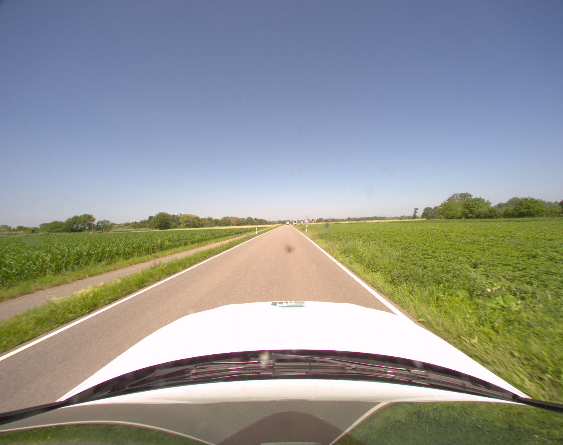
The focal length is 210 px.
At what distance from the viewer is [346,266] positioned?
706 centimetres

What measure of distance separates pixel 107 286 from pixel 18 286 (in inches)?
172

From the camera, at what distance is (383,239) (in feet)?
47.8

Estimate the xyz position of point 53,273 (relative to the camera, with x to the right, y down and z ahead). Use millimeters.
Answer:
(-9111, 2011, 8260)

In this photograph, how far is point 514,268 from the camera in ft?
19.2

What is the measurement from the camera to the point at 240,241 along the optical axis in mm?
18016

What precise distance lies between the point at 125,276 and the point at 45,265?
368cm

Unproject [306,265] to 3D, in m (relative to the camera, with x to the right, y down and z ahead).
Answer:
(0.73, 1.52, 7.39)

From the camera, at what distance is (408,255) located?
8116 mm

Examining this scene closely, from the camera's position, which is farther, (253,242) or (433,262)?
(253,242)

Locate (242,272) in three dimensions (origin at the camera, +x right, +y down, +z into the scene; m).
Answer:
(-1.33, 1.58, 6.57)

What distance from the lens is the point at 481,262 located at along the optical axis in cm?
654

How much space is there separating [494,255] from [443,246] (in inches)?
100

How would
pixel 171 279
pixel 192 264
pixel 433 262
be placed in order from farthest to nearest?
pixel 192 264, pixel 433 262, pixel 171 279

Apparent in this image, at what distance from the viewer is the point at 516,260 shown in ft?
21.3

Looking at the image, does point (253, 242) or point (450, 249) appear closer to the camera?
point (450, 249)

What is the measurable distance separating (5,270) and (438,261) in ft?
49.0

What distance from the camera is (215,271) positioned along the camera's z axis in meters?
7.12

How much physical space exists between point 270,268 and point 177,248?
12066mm

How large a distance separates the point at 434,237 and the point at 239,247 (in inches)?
548

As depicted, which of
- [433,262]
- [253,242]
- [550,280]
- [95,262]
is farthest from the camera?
[253,242]

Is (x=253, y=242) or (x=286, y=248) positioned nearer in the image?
(x=286, y=248)

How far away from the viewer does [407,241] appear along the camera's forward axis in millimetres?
13115
